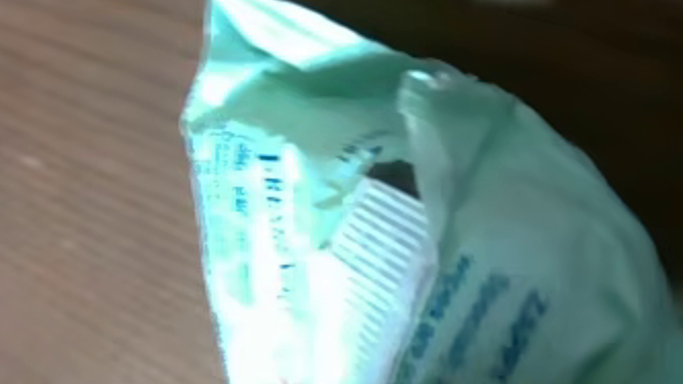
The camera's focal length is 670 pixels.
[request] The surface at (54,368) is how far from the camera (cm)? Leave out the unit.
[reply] 16.1
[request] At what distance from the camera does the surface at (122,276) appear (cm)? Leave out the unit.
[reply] 13.2
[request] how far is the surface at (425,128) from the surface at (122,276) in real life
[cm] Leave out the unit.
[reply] 8.3
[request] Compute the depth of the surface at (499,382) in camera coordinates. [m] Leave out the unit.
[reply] 0.070
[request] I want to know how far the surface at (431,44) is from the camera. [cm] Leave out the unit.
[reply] 8.1
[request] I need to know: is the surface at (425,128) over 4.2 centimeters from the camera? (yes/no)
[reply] Yes
